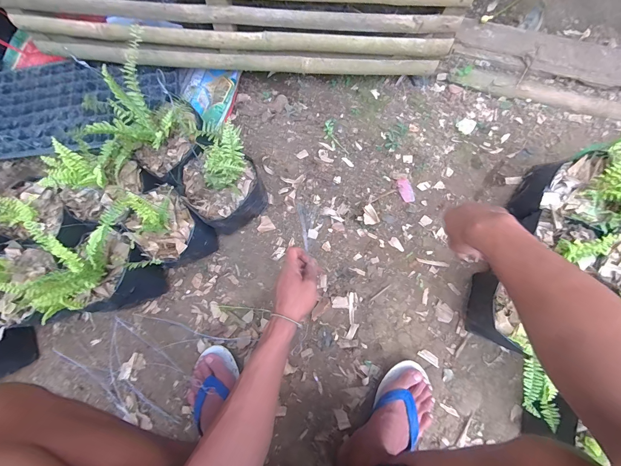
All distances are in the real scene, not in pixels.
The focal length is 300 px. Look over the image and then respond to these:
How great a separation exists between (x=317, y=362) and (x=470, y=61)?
0.846 metres

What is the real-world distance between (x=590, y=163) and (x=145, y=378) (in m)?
1.045

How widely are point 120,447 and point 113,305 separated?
29.9cm

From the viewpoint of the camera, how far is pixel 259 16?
0.622m

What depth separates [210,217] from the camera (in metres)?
0.586

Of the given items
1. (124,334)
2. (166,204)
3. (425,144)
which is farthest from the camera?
(425,144)

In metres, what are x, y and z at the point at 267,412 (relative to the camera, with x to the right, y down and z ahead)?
(-0.057, 0.238, 0.393)

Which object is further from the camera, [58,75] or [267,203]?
[58,75]

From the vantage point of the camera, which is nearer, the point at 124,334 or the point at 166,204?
the point at 166,204

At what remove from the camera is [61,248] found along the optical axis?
0.473 metres

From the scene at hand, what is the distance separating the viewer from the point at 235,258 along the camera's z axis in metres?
0.682

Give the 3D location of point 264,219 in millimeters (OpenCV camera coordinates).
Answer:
(-107, -32, 697)

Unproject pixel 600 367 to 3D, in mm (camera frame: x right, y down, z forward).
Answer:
(203, 94, 208)

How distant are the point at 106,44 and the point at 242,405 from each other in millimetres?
862

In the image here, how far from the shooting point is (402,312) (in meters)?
0.648

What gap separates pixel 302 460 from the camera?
1.942ft

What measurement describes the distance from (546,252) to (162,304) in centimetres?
69.4

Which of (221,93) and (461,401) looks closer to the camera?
(461,401)

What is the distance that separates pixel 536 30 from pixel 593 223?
1.796ft

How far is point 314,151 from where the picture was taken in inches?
29.36

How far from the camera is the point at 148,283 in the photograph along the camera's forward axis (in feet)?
2.055

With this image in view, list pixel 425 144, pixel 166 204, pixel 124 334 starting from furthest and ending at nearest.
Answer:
pixel 425 144 → pixel 124 334 → pixel 166 204

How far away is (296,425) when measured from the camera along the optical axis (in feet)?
1.999
